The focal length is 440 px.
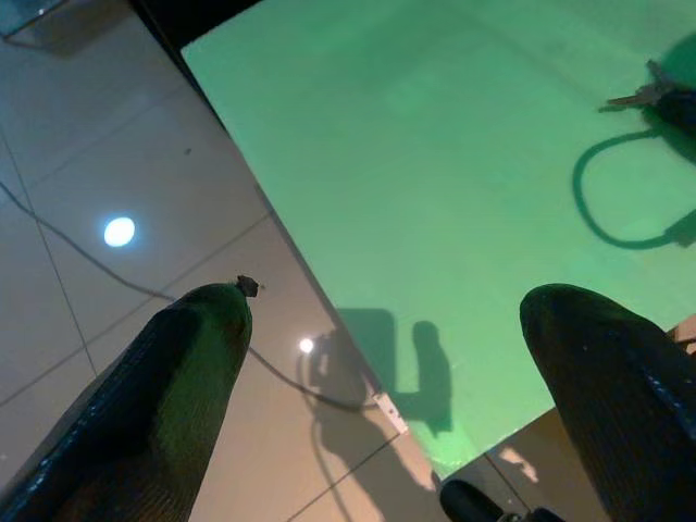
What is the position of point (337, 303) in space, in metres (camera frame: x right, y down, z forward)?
(-0.010, 0.028, 0.288)

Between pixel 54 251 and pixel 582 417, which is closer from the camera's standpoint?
pixel 582 417

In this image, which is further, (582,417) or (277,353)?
(277,353)

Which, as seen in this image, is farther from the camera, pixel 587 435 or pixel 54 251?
pixel 54 251

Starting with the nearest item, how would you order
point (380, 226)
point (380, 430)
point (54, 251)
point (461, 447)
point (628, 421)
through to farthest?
1. point (628, 421)
2. point (461, 447)
3. point (380, 226)
4. point (380, 430)
5. point (54, 251)

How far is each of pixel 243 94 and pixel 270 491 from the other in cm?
64.0

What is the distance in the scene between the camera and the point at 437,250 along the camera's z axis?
0.950 feet

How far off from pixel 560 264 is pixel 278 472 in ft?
2.139

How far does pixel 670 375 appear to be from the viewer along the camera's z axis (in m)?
0.062

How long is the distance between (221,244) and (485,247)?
741 mm

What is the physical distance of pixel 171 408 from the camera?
0.064 metres

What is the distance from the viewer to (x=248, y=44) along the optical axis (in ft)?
1.377

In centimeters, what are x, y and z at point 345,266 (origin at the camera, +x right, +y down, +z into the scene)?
(-0.5, 0.4, 29.8)

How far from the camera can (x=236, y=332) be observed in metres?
0.092

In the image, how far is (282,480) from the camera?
0.745m

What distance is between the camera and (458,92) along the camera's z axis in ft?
1.137

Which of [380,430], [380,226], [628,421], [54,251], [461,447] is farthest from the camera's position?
[54,251]

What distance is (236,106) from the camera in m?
0.385

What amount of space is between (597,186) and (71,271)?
104.0cm

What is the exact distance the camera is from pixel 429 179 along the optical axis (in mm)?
315

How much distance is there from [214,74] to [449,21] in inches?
8.56

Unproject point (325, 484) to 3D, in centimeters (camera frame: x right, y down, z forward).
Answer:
(-4.6, 37.2, 73.2)

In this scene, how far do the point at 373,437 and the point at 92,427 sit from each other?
0.745 meters
